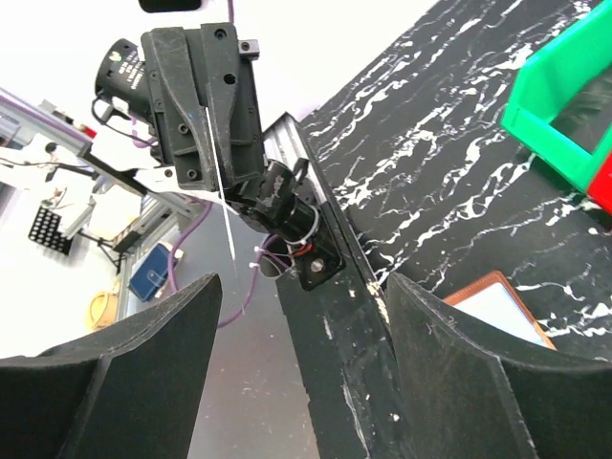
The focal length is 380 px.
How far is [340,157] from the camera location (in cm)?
59.4

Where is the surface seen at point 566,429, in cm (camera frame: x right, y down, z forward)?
(3.6, 2.7, 5.2)

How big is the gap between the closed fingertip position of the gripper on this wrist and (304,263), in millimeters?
380

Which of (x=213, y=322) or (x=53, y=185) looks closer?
(x=213, y=322)

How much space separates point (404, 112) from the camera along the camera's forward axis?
54.8cm

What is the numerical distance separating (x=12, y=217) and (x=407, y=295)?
294.6 cm

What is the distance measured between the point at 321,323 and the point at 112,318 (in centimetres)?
226.7

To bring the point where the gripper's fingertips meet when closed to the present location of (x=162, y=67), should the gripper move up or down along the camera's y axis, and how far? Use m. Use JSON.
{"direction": "up", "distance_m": 0.119}

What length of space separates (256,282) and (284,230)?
125 mm

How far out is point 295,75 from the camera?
2.313 ft

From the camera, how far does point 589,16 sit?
331 mm

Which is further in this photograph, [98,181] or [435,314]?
[98,181]

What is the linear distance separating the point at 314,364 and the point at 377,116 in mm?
380

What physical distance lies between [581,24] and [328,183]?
348mm

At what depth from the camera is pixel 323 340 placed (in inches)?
17.86

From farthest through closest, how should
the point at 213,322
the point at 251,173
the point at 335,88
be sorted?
the point at 335,88, the point at 251,173, the point at 213,322

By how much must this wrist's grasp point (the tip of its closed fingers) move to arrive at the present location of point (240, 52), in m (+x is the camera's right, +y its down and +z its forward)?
(-0.041, -0.136, 0.089)

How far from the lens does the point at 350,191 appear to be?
21.44 inches

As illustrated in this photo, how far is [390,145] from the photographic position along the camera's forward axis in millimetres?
534

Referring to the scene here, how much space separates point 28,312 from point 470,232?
2.512m

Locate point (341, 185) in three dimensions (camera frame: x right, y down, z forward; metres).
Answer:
(0.053, -0.071, 0.563)

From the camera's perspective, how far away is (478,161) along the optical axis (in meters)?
0.430

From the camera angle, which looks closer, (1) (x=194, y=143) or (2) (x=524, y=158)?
(1) (x=194, y=143)

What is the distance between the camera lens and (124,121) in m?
0.481

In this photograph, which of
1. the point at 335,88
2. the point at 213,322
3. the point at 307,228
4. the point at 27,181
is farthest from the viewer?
the point at 27,181

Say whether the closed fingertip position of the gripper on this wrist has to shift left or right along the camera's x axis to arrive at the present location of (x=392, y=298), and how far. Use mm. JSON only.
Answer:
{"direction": "right", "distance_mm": 33}

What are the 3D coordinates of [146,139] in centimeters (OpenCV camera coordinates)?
(-18.9, -11.2, 44.2)
